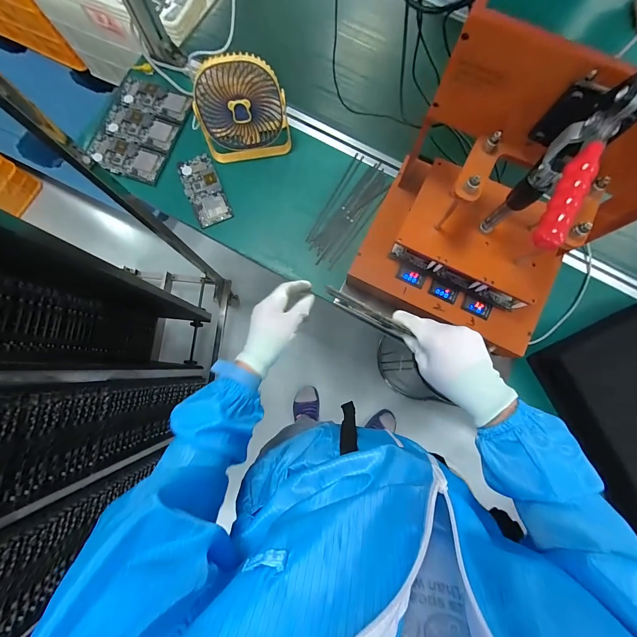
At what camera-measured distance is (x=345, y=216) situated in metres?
0.636

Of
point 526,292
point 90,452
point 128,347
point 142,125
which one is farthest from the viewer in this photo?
point 128,347

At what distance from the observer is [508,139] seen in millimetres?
368

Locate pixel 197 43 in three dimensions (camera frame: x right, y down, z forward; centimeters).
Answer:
(-29.9, -68.4, 76.9)

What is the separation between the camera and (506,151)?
377mm

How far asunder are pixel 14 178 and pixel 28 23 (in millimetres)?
716

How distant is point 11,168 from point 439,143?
1.721 m

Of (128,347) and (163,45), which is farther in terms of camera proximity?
(128,347)

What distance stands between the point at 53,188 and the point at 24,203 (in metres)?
0.137

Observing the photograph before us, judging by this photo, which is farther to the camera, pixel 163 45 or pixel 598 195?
pixel 163 45

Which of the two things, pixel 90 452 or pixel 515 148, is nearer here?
pixel 515 148

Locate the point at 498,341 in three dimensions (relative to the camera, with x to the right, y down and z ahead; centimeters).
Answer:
(30.1, 3.9, 51.8)

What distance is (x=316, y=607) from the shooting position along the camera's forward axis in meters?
0.193

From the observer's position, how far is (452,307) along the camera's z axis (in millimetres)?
521

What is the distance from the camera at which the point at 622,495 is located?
48.6 centimetres

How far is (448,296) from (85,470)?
0.727 metres

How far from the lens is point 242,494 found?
0.456 metres

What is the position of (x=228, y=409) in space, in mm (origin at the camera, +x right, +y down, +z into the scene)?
(-108, 109, 372)

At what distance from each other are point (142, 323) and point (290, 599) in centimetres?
95.0

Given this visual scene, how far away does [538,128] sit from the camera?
34.0 centimetres

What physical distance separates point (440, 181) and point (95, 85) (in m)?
1.863

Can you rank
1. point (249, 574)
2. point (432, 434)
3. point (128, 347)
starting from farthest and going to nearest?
1. point (432, 434)
2. point (128, 347)
3. point (249, 574)

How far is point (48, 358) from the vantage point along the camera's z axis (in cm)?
70.5
